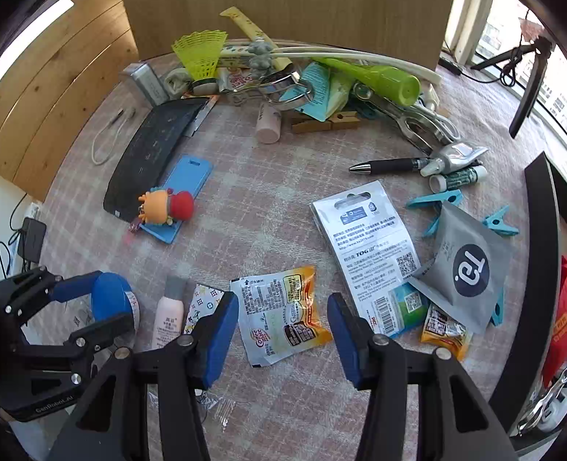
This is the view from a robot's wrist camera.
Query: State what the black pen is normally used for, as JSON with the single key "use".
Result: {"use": "writing"}
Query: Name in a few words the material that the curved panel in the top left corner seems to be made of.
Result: wood
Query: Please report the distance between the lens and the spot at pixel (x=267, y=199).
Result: ~16.4 centimeters.
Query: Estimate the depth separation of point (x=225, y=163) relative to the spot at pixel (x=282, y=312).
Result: ~4.2 centimeters.
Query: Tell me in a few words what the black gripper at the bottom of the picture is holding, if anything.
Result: nothing clearly held
